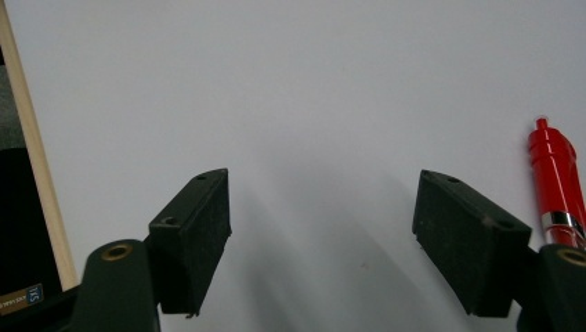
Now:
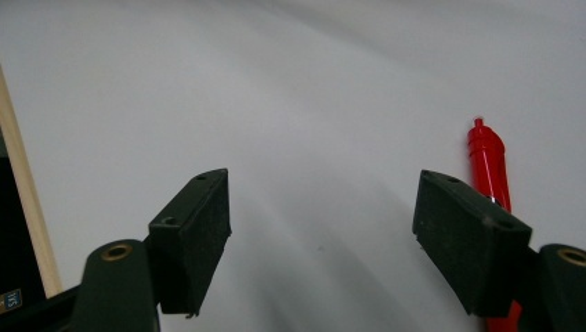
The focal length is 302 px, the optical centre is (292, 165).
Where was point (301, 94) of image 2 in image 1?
[337, 86]
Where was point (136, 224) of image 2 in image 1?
hidden
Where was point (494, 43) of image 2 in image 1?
[555, 32]
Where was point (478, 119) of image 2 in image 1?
[541, 120]
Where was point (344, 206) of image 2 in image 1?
[387, 215]
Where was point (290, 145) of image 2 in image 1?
[325, 143]
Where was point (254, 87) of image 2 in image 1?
[285, 78]
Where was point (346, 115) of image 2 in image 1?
[386, 111]
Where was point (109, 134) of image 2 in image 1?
[130, 125]
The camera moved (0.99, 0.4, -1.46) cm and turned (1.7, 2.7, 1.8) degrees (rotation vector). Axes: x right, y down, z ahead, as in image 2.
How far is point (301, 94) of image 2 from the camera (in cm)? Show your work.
Same point in image 1: (337, 86)
Lens distortion: small
Without the rotation = (337, 86) rotated by (-1.7, -2.7, -1.8) degrees = (320, 95)
Shift in x = 320 − 301 = 19 px
Pixels from centre = 320 − 292 = 28 px
Depth = (focal length × move right − pixels from centre × move ahead) ÷ shift = (302 × 0.99 − 28 × (-1.46)) ÷ 19 = (298.98 − (-40.88)) ÷ 19 = 339.86 ÷ 19 = 17.9 cm
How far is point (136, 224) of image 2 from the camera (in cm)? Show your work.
Same point in image 1: hidden, so can't triangulate
Depth ≈ 13.7 cm
